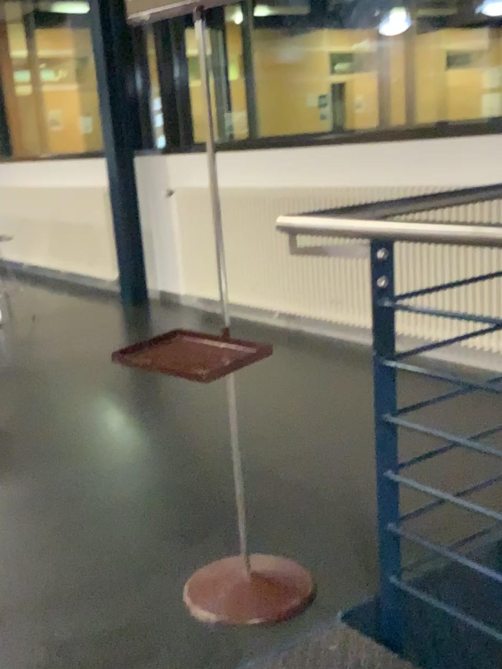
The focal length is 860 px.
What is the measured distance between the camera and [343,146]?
15.5 ft

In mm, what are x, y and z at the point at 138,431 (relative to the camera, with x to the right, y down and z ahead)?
(-477, 414, 3632)

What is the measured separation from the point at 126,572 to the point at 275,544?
444mm

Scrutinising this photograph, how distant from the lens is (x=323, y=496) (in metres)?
2.85

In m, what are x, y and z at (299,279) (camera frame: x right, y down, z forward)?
(0.27, -0.31, 4.92)

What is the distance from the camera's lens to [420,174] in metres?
4.30

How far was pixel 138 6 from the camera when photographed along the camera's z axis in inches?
81.2

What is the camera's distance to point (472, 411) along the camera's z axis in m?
2.92

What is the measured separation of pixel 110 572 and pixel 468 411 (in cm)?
131

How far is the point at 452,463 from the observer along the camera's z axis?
2626 mm

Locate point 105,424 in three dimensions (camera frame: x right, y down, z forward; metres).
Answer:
(-0.64, 0.39, 3.77)

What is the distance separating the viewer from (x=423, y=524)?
8.11ft

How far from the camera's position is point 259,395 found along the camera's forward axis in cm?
389

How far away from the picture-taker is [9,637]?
2.14m
